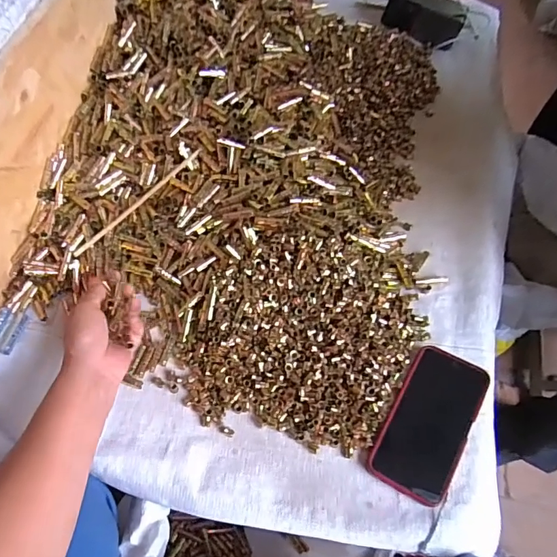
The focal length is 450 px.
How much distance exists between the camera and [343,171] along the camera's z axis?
0.65m

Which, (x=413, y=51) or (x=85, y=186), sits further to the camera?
(x=413, y=51)

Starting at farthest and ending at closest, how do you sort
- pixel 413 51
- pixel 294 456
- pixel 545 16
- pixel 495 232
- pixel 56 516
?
pixel 545 16
pixel 413 51
pixel 495 232
pixel 294 456
pixel 56 516

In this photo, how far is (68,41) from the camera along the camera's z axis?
54.4 cm

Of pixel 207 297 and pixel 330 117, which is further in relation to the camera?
pixel 330 117

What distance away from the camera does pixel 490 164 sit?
0.70 m

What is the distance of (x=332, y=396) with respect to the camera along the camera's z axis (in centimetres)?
49.5

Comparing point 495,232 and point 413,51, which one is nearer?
point 495,232

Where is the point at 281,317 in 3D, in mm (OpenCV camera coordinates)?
(2, 47, 523)

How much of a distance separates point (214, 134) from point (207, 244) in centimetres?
16.2

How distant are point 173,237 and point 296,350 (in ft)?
0.70

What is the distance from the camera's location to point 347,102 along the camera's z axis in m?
0.71

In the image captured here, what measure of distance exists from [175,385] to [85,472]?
0.15m

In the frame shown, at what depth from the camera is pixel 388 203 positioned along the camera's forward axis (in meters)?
0.66

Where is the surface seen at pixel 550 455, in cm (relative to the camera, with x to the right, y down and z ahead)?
(42.7, 28.4, 74.2)

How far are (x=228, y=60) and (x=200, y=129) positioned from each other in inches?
5.74

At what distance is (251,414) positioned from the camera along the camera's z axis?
0.48 meters

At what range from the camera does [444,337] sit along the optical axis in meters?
0.55

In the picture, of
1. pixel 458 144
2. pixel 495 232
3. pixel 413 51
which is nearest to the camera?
pixel 495 232

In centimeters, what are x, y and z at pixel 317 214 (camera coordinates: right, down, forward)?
(4.5, -7.4, 56.1)

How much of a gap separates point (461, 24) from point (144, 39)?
1.631 feet

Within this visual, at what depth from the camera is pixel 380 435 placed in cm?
47.5

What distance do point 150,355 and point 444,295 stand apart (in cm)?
36.6
